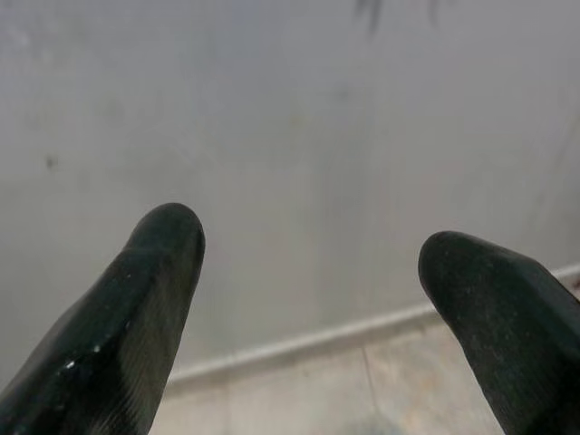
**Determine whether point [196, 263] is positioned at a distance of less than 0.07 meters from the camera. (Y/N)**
N.

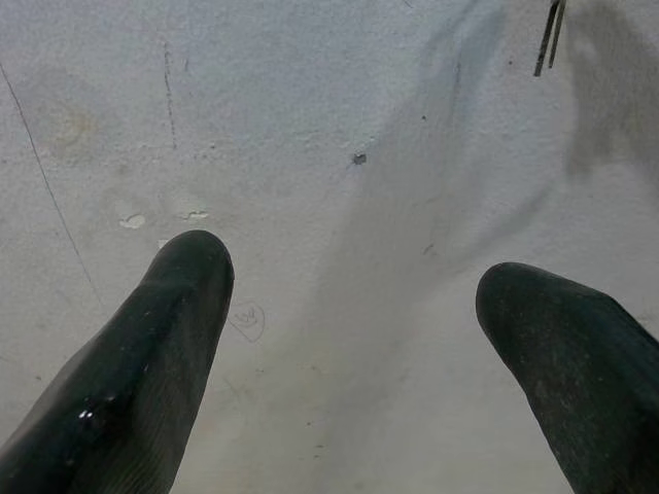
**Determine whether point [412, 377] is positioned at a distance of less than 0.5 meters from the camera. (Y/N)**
Y.

